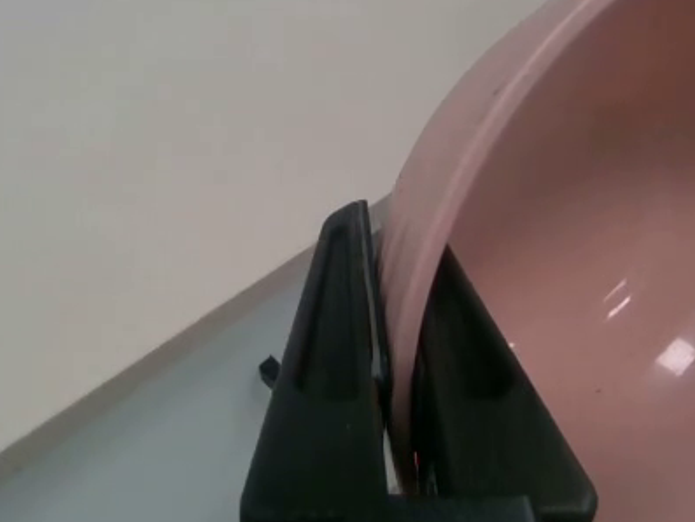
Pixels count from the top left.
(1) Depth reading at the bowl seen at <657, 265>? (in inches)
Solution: 6.1
